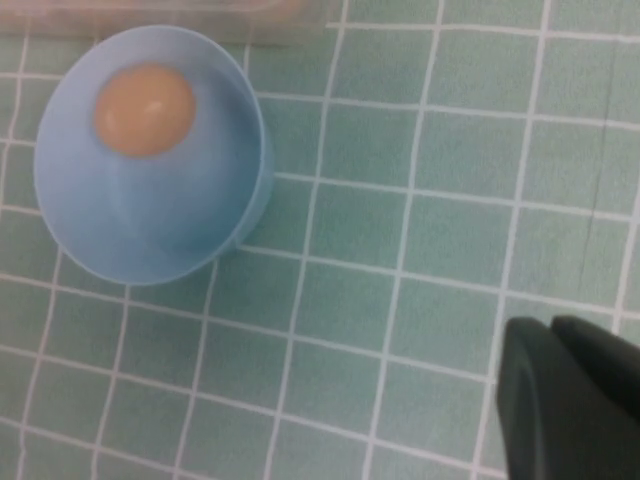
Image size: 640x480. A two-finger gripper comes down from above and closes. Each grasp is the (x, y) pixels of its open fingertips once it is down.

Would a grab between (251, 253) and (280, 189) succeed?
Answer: No

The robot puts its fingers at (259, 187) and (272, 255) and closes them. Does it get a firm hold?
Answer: No

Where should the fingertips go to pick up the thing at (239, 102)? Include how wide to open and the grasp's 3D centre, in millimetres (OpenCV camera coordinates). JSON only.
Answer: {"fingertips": [[242, 198], [290, 244]], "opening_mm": 35, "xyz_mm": [-23, -12, 298]}

